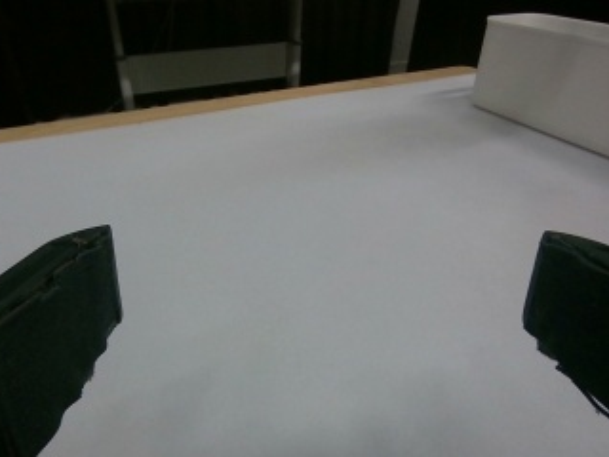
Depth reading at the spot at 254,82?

~2051mm

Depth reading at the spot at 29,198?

~281mm

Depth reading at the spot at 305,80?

~2488mm

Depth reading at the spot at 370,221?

~286mm

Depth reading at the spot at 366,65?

~2670mm

